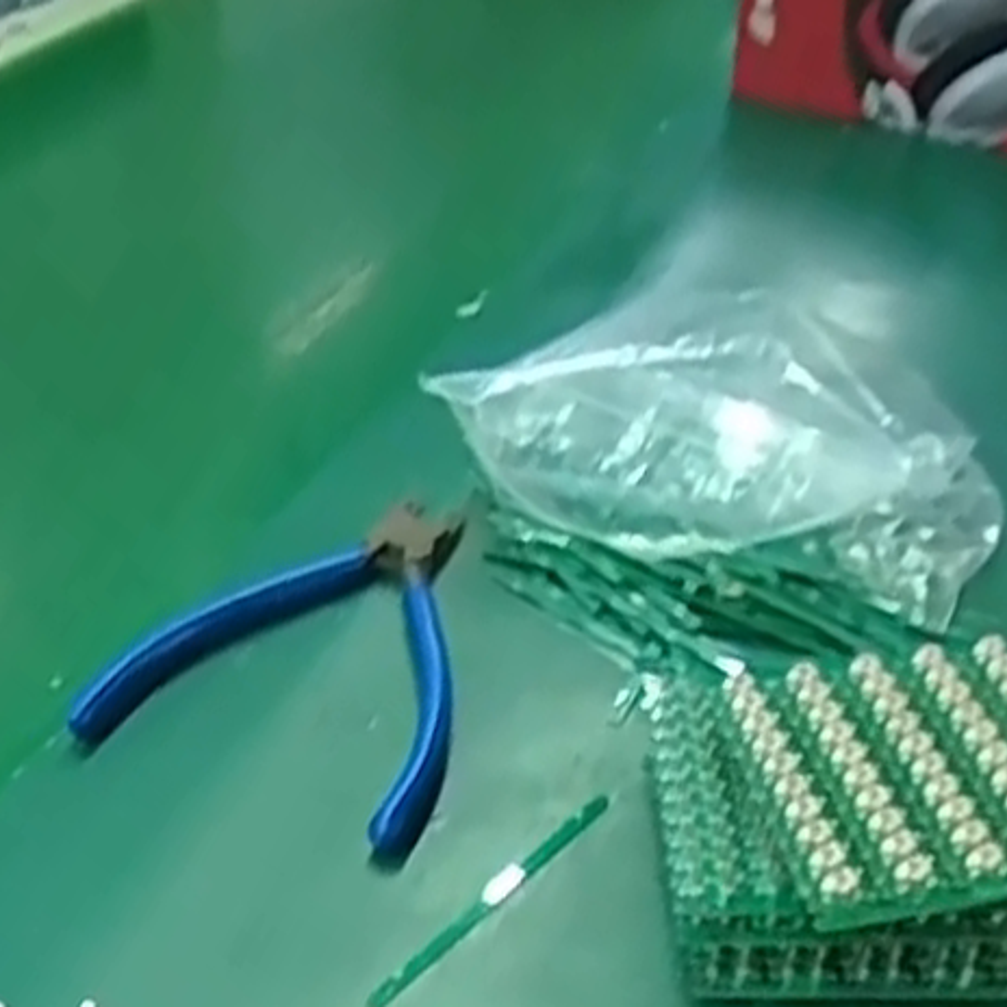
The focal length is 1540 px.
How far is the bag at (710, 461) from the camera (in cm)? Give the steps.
Opposite edges: (419, 381), (1002, 527)
True span ≈ 19.4 cm
Span in the image = sqrt((1002 - 419)^2 + (527 - 381)^2) = 601 px
Depth = focal length * true span / span in the image = 1540 * 19.4 / 601 = 49.7 cm
